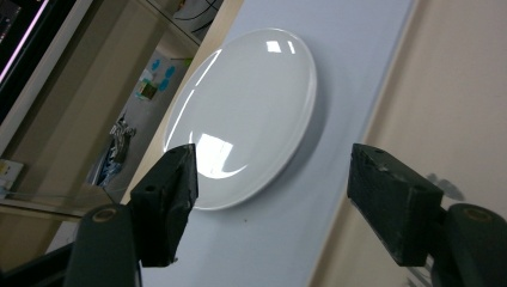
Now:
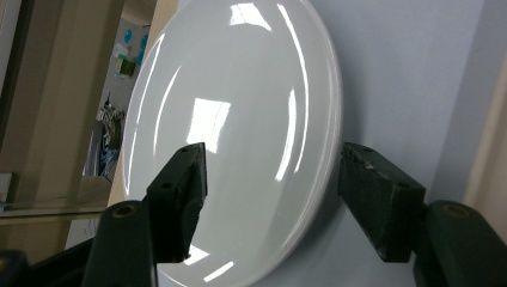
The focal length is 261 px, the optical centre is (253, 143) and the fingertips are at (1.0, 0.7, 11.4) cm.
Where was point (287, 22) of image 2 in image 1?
[293, 54]
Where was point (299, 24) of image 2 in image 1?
[299, 56]
